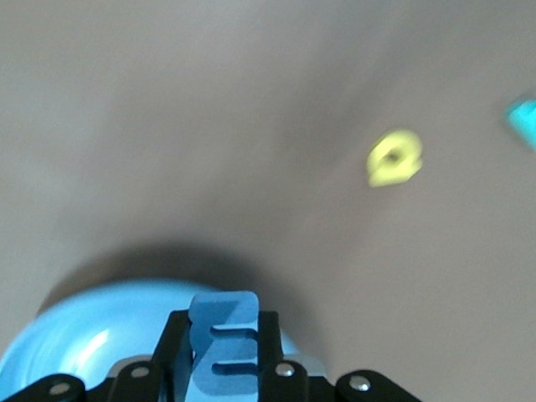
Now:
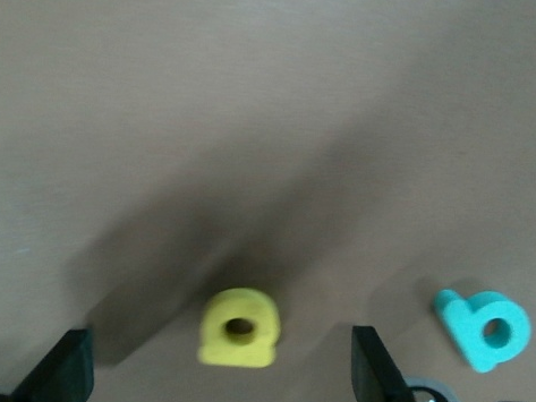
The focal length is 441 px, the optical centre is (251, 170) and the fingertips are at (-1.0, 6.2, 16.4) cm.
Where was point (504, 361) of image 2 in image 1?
out of view
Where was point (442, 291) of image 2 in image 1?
[510, 105]
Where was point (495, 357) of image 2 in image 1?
out of view
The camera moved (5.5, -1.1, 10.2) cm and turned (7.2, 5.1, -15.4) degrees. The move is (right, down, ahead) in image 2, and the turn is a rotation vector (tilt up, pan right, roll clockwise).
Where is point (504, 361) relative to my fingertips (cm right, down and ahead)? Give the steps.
In image 1: out of view, so can't triangulate
Estimated depth ≈ 15.1 cm
Right of the camera ≈ 8.8 cm
Down from the camera ≈ 6.7 cm
Offset = (right, down, depth) - fingertips = (8.8, 6.7, 15.1) - (-1.0, 6.2, 16.4) = (9.8, 0.5, -1.3) cm
Between the fingers? no
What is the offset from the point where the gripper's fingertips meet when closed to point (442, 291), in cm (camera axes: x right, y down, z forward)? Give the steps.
In image 1: (510, 105)
Lens distortion: small
With the camera's turn undone = (510, 105) rotated by (-7.2, -5.1, 15.4) degrees = (460, 224)
Parallax in y = 224 - 291 = -67 px
Pixels from centre = 224 - 170 = 54 px
Depth = (focal length * move down - pixels from centre * move ahead) / parallax = (441 * (-1.1) - 54 * 10.2) / (-67) = (-485.1 - 550.8) / (-67) = -1035.9 / (-67) = 15.5 cm
Right of the camera = (x - centre x) * depth / focal length = (442 - 251) * 15.5 / 441 = 6.7 cm
Down from the camera = (y - centre y) * depth / focal length = (291 - 170) * 15.5 / 441 = 4.3 cm
Offset = (right, down, depth) - fingertips = (6.7, 4.3, 15.5) - (-1.0, 6.2, 16.4) = (7.7, -1.9, -0.9) cm
Between the fingers? no
